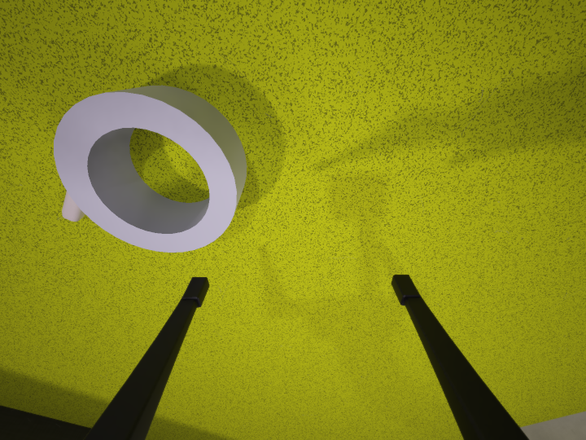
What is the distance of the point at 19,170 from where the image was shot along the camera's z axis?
0.201 metres

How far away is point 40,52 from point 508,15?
0.303 meters

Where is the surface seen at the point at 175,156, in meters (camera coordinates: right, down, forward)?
(-0.096, -0.052, 0.196)

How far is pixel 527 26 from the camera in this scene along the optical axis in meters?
0.155

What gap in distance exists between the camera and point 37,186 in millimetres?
208

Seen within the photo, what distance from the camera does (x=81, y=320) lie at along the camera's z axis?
311mm

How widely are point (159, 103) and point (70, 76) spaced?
9.3 centimetres

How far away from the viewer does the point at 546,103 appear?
18.0cm

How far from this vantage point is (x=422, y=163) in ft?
0.668

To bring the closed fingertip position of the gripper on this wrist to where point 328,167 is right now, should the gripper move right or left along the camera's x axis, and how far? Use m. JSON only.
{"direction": "right", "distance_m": 0.027}

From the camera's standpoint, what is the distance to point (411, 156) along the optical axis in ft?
0.658

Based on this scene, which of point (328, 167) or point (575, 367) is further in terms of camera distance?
point (575, 367)

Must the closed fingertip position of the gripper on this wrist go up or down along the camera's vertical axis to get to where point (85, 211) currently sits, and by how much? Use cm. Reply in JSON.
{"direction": "up", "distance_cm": 3.8}

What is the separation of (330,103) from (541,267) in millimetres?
308

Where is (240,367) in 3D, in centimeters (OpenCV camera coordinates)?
(-8.4, 23.6, 38.4)

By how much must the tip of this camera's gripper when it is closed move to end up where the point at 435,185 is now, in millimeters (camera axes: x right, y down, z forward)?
(124, -63, 89)

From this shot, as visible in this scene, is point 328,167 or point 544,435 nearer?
point 328,167

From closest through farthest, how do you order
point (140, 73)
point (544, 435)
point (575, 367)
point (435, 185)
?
point (140, 73) → point (435, 185) → point (575, 367) → point (544, 435)

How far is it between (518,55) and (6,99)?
1.179ft

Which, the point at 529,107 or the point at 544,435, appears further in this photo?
the point at 544,435

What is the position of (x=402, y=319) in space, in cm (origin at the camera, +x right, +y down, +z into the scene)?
(14.7, 13.3, 32.2)

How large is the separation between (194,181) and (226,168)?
0.071m

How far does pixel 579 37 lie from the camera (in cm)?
15.8

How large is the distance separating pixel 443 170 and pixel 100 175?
0.266 metres

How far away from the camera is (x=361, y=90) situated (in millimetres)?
173

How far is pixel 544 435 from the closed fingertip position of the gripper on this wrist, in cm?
80.8

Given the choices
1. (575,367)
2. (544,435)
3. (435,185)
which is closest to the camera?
(435,185)
